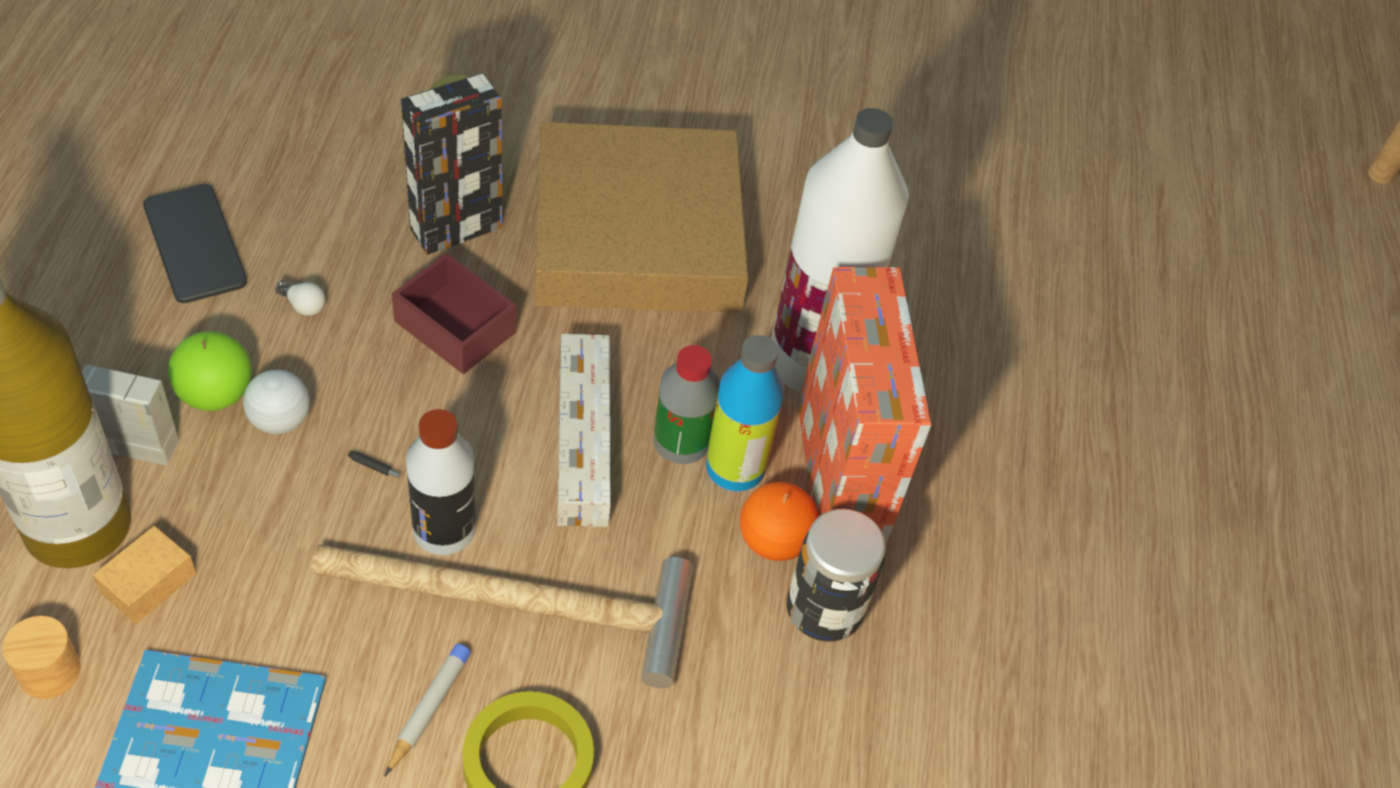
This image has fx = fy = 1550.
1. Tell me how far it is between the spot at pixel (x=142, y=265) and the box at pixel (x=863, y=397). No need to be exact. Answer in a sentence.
A string stretched from the spot at pixel (x=142, y=265) to the box at pixel (x=863, y=397) would measure 0.7 meters.
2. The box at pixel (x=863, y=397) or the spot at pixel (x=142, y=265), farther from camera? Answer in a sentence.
Looking at the box at pixel (x=863, y=397) and the spot at pixel (x=142, y=265), the one further back is the spot at pixel (x=142, y=265).
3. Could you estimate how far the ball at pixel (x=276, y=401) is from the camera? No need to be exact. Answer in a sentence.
The range from the camera to the ball at pixel (x=276, y=401) is 1.3 meters.
